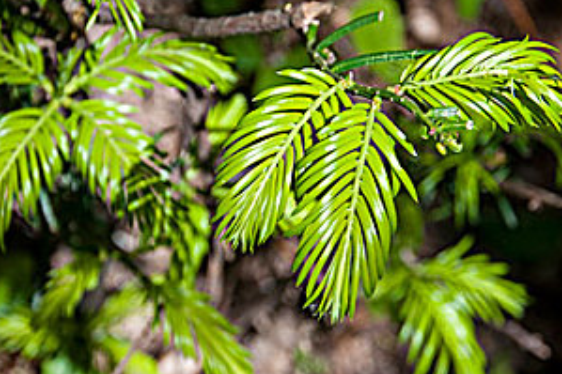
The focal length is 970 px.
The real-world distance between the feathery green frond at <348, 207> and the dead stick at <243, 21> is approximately eighty millimetres.
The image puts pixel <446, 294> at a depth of three hundred forty-four millimetres.
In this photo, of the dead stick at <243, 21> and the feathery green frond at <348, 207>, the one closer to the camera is the feathery green frond.
